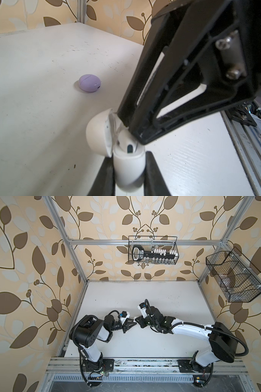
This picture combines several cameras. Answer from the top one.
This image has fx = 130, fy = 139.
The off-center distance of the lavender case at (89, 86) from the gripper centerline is 86 millimeters left.
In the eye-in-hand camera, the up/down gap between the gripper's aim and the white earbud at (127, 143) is 23 millimeters up.
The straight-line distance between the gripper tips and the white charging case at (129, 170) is 22 millimeters.
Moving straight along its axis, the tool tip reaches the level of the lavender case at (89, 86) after 190 millimeters.
